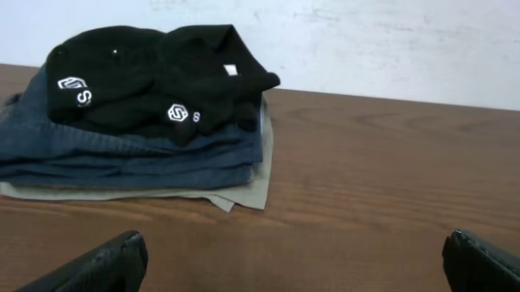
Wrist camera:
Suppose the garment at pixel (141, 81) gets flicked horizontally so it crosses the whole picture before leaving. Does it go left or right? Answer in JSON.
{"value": "right"}
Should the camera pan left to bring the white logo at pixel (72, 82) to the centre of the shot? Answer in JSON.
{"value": "yes"}
